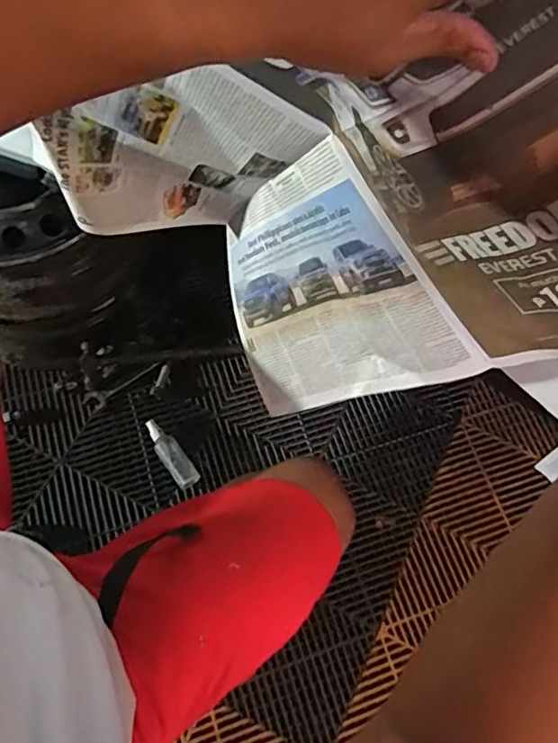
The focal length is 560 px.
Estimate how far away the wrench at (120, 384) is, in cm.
101.4
